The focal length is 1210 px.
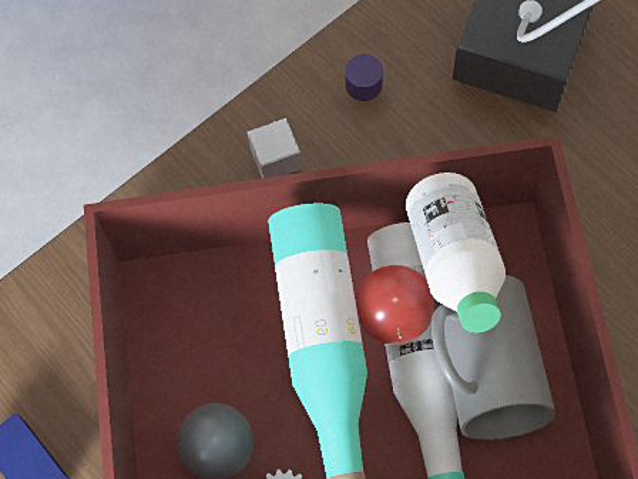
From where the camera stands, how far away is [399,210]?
3.589 ft

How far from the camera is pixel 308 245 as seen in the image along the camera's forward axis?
971mm

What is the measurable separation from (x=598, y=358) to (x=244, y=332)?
31.1 centimetres

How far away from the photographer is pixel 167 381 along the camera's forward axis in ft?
3.50

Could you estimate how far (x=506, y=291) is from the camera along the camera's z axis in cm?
97.4

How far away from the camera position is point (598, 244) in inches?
43.57

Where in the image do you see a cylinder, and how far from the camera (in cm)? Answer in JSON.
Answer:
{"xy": [363, 77], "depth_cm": 114.7}

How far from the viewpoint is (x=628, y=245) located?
110.5cm

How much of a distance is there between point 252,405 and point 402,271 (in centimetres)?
19.0

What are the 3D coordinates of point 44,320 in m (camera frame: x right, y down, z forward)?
(-0.248, 0.073, 1.096)

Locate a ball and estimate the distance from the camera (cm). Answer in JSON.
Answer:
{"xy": [215, 442], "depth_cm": 98.3}

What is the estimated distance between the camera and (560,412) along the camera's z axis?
104.8cm

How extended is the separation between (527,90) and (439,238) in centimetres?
26.4

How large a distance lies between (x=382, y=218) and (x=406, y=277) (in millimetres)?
143

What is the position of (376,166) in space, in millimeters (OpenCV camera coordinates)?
(48, -61, 1010)

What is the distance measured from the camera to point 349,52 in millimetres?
1190
